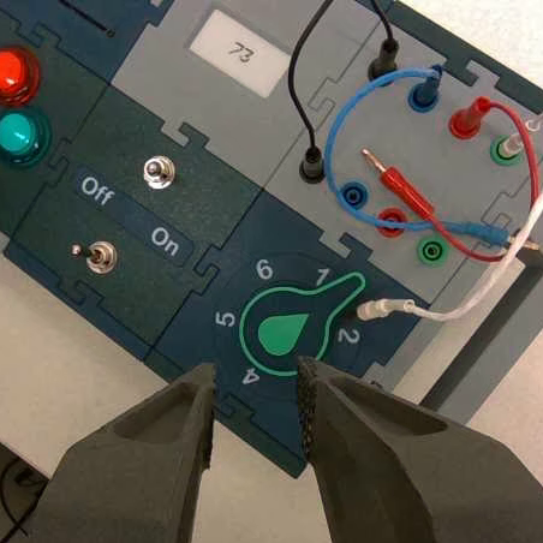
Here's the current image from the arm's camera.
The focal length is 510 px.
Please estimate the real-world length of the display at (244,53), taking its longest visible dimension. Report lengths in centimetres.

4.8 centimetres.

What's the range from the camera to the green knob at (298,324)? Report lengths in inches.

9.3 inches.

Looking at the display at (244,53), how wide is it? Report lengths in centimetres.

2.5 centimetres.

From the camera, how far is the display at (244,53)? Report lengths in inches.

10.2 inches.

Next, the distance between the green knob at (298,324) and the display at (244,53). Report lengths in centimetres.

14.0 centimetres.

